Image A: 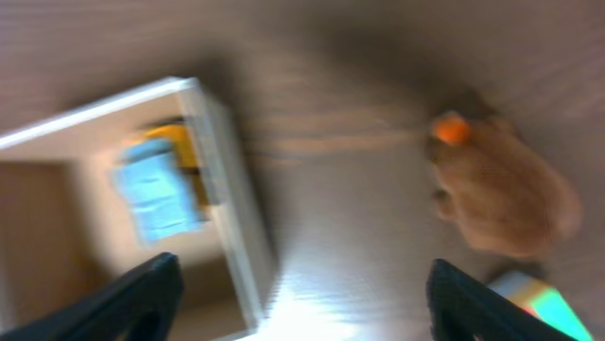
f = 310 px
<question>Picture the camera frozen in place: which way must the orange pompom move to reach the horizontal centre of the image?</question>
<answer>Left.</answer>
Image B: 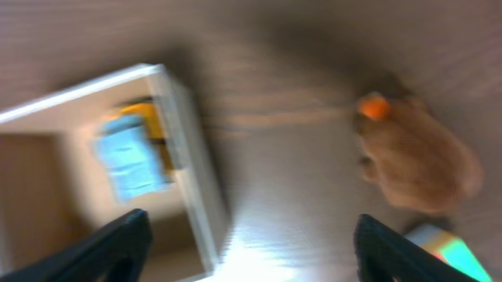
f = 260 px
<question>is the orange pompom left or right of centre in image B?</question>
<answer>Right.</answer>
